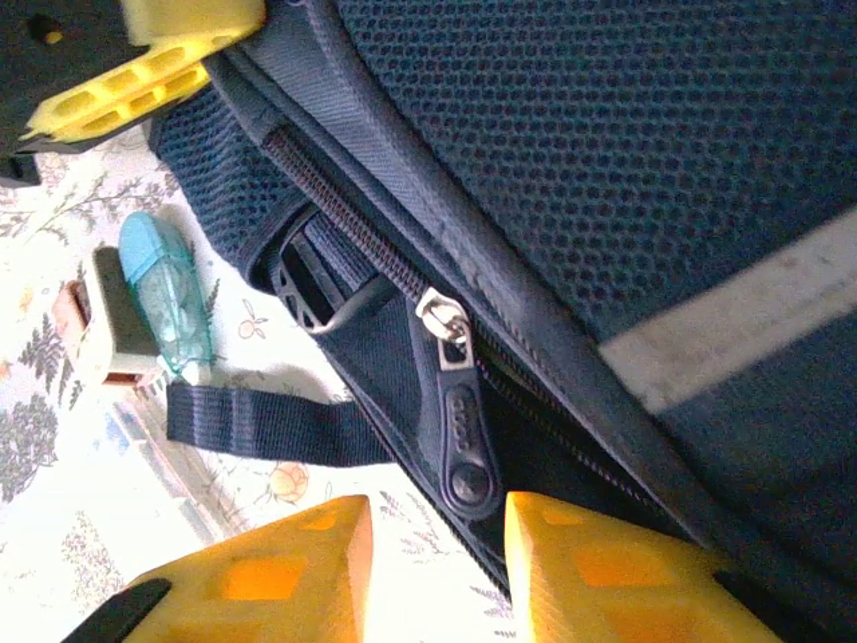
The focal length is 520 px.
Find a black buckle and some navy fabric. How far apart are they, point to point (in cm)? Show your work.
Black buckle: at (304, 284), depth ≈ 14.5 cm
Navy fabric: at (245, 422), depth ≈ 18.5 cm
Gap in the image plane ≈ 5.5 cm
Depth gap = 18.5 − 14.5 = 4.0 cm
Total distance = √(gap in the image plane² + depth gap²) = √(5.5² + 4.0²) = 6.8 cm
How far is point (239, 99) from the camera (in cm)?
13.6
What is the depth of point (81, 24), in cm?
10.4
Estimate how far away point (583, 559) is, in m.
0.070
